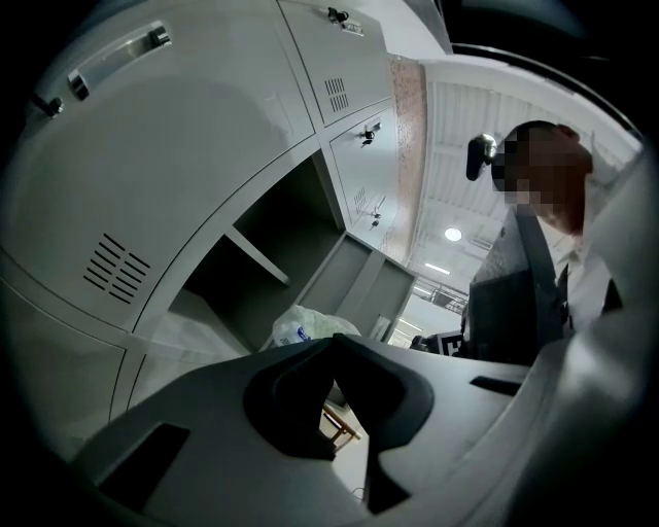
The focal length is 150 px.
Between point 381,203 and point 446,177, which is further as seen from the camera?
point 446,177

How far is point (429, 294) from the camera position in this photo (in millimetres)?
4684

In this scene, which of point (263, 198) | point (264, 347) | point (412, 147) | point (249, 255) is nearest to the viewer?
point (249, 255)

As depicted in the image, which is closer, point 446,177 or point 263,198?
point 263,198

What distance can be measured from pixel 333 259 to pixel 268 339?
27.8 centimetres

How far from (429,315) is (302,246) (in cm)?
501.5

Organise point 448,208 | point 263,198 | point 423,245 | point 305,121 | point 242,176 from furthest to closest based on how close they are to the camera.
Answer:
point 423,245 > point 448,208 > point 263,198 > point 305,121 > point 242,176

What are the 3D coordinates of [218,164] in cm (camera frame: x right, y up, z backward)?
(-13.9, 12.2, -14.7)

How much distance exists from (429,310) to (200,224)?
17.531 ft

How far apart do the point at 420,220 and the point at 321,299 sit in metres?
5.339

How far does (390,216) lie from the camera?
80.2 centimetres

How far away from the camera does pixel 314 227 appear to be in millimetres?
507

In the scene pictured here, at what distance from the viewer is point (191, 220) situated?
0.483 ft

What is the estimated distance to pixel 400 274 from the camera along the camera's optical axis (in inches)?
17.27

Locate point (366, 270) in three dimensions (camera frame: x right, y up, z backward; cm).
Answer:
(9.7, -2.1, -42.8)

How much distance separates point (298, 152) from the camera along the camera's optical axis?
0.231 metres

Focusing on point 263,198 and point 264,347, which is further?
point 263,198

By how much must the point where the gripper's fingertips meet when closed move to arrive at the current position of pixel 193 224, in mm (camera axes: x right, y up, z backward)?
(-179, 100, -41)

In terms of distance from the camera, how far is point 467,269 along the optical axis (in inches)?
173.92

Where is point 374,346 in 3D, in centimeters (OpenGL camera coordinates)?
(2.5, -4.8, -8.2)

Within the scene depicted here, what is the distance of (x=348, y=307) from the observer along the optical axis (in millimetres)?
393

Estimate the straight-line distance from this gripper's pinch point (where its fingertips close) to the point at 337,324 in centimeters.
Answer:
14.7

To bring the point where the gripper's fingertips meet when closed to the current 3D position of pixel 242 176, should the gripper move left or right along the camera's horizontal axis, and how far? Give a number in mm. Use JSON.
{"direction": "left", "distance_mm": 129}

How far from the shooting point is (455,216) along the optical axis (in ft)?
11.869

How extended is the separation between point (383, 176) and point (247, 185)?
1.720 ft

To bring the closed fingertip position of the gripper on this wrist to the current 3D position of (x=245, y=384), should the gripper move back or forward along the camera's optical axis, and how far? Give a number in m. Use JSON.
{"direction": "back", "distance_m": 0.062}

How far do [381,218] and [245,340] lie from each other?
0.704 meters
